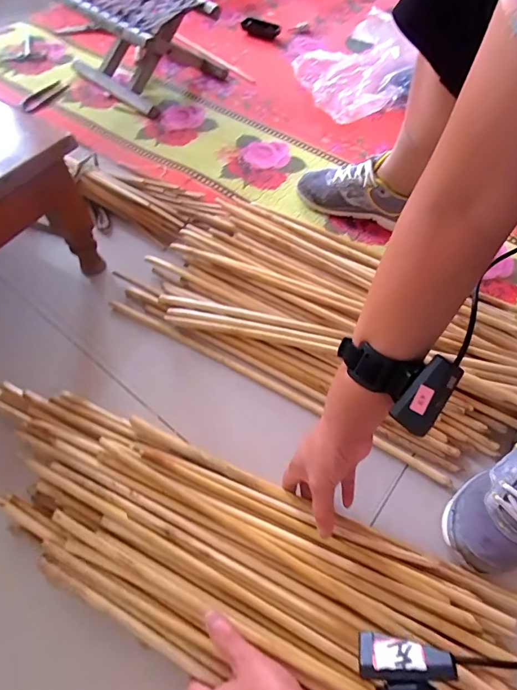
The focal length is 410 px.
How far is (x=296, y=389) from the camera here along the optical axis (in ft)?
1.854

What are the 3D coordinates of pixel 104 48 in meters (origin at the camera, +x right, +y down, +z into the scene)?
(-0.393, -0.767, 1.029)

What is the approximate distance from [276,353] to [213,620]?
1.024 ft

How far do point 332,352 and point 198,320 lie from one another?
0.197 meters

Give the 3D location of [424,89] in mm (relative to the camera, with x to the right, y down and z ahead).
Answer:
(211, -323, 483)

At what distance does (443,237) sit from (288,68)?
0.921 metres

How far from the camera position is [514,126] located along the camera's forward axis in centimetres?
24.3

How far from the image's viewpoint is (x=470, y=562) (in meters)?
0.448

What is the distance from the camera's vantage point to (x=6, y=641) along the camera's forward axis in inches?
24.57

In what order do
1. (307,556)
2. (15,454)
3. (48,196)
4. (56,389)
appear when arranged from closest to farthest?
(307,556), (48,196), (56,389), (15,454)

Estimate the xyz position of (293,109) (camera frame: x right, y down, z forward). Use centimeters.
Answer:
(8.4, -54.7, 90.5)

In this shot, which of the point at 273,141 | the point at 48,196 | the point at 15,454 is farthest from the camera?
the point at 273,141

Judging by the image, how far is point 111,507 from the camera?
0.452 m

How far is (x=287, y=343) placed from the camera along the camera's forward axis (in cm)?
57.2

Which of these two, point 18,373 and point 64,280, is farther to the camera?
point 64,280

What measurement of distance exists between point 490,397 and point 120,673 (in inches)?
27.14

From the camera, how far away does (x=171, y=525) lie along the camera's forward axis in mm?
444

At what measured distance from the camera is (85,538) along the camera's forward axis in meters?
0.440

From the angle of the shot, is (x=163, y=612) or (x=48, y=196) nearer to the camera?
(x=163, y=612)

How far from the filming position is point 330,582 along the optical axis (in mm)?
422

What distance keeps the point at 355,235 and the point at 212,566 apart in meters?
0.558

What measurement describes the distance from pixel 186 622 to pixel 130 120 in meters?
0.902

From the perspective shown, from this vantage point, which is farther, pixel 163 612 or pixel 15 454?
pixel 15 454
